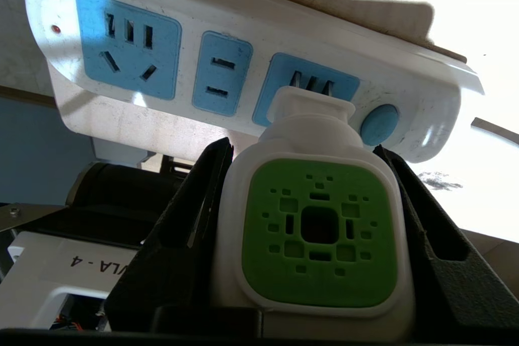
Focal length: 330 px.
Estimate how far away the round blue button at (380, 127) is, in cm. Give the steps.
True size ≈ 1.4 cm
Edge pixels: (369, 113), (388, 136)
Size in the image = sqrt((388 - 369)^2 + (136 - 113)^2) = 30 px
Distance = focal length * true size / size in the image = 330 * 1.4 / 30 = 15.4 cm
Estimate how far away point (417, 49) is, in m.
0.143
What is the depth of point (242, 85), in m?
0.137
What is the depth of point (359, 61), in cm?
13.0
